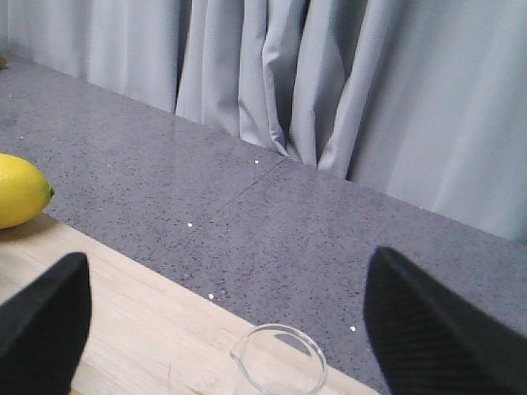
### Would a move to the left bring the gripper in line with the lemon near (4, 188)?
yes

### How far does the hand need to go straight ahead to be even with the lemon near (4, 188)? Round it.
0.25 m

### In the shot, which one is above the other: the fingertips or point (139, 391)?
the fingertips

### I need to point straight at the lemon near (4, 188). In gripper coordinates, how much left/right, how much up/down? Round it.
left: 0.18 m, then down: 0.09 m

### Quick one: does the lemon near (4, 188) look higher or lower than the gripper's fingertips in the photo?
higher

